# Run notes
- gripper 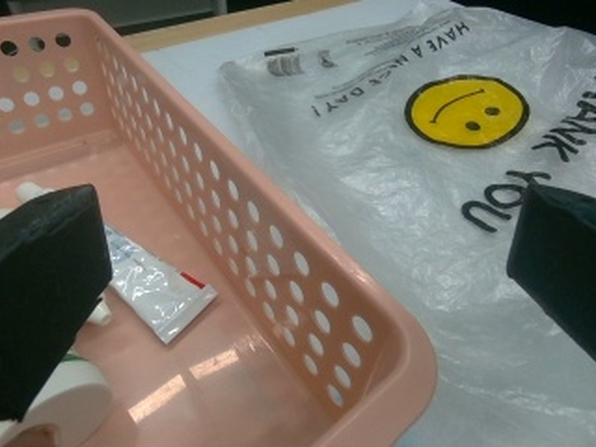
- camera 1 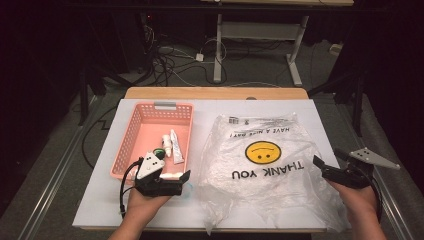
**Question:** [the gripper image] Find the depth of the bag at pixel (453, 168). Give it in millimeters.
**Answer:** 292mm

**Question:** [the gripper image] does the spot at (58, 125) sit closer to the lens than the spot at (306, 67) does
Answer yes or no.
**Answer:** yes

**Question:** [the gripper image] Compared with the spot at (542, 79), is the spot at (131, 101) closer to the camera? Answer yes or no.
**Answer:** yes

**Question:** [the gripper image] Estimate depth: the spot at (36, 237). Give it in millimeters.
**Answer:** 61mm

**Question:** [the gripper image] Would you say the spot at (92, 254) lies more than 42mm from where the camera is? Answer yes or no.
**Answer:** yes

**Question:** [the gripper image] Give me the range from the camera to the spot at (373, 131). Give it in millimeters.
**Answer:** 317mm

